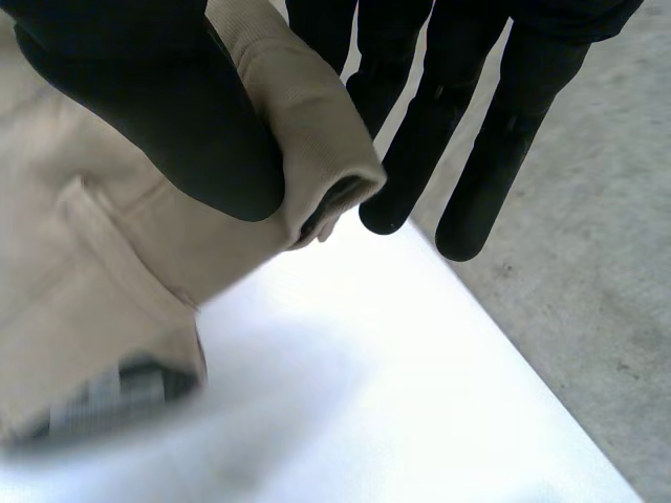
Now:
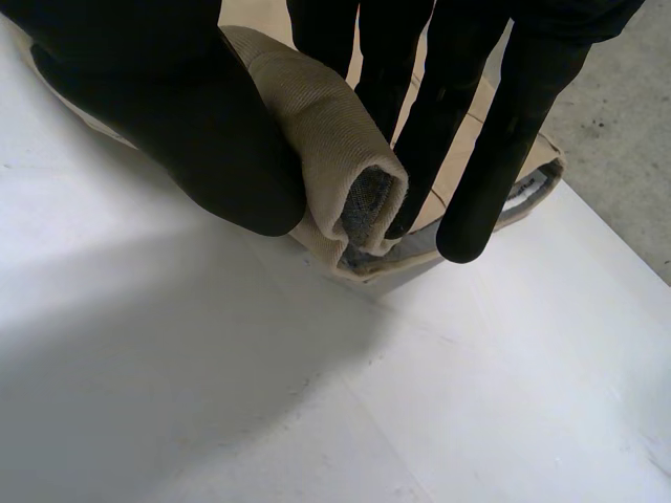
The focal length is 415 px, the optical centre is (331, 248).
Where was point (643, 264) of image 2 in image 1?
[541, 388]
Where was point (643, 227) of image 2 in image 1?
[544, 355]
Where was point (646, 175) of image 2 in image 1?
[543, 313]
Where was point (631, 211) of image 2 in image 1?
[534, 340]
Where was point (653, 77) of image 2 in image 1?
[544, 238]
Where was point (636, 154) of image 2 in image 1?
[536, 296]
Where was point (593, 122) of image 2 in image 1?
[504, 265]
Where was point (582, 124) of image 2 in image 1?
[495, 265]
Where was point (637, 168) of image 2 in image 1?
[537, 307]
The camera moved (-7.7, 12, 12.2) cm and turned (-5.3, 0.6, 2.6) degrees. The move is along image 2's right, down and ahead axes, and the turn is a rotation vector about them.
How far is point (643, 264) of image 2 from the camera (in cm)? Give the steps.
Same point in image 1: (541, 388)
Lens distortion: small
With the camera's turn undone = (541, 388) rotated by (5.3, -0.6, -2.6) degrees = (535, 337)
Disparity in x = 535 - 643 = -108 px
Pixels from centre = 535 - 331 = 204 px
Depth = (focal length * move right - pixels from centre * move ahead) / disparity = (415 * (-7.7) - 204 * 12.2) / (-108) = (-3195.5 - 2488.8) / (-108) = -5684.3 / (-108) = 52.6 cm
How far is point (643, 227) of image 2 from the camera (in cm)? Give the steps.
Same point in image 1: (544, 355)
Lens distortion: small
With the camera's turn undone = (544, 355) rotated by (5.3, -0.6, -2.6) degrees = (538, 305)
Disparity in x = 538 - 643 = -105 px
Pixels from centre = 538 - 331 = 207 px
Depth = (focal length * move right - pixels from centre * move ahead) / disparity = (415 * (-7.7) - 207 * 12.2) / (-105) = (-3195.5 - 2525.4) / (-105) = -5720.9 / (-105) = 54.5 cm
